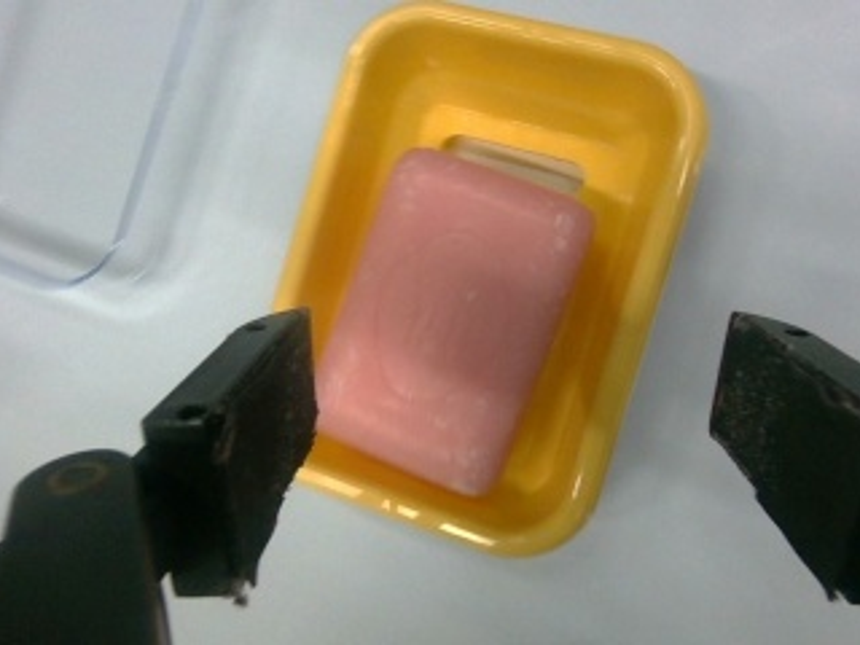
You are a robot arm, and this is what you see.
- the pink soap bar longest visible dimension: 7.5 centimeters.
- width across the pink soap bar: 5.0 centimeters.
